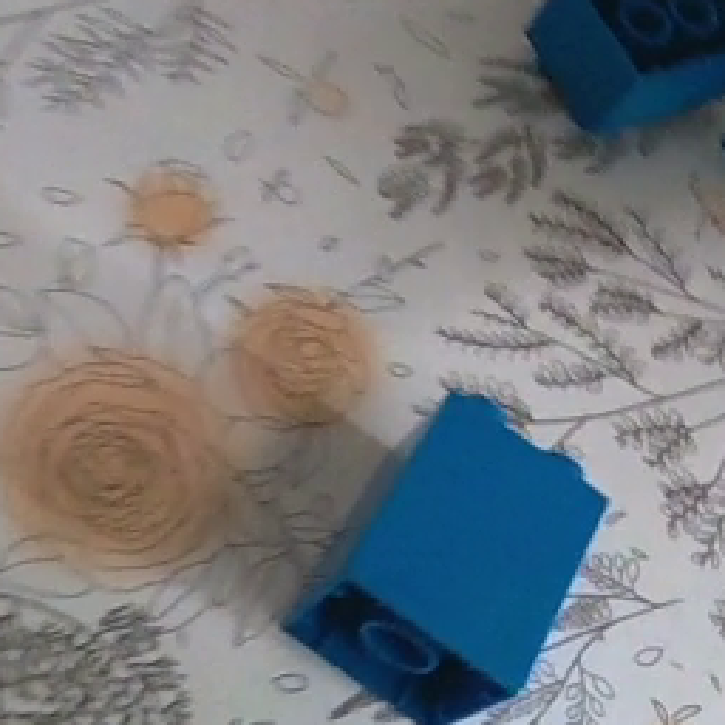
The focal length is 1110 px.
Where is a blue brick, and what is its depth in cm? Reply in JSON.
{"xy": [434, 601], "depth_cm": 16.1}
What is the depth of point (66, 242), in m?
0.203
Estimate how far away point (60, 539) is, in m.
0.180
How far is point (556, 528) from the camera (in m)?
0.172
